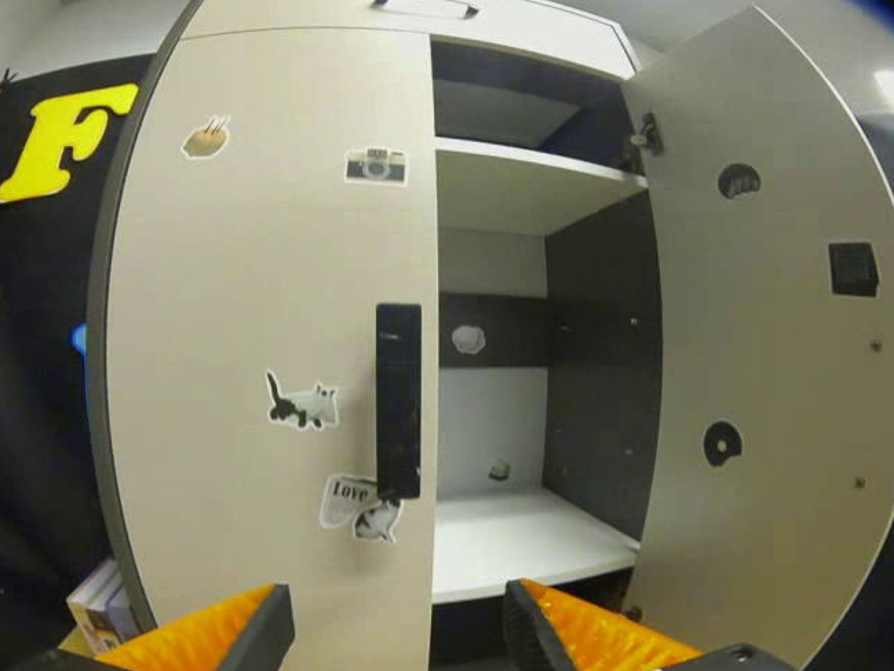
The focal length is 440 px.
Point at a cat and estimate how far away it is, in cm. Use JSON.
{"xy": [310, 407], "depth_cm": 31.5}
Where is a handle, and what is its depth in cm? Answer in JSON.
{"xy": [396, 317], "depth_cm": 28.0}
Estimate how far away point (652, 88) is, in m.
0.307
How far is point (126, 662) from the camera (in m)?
0.076
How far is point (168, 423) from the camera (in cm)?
29.7
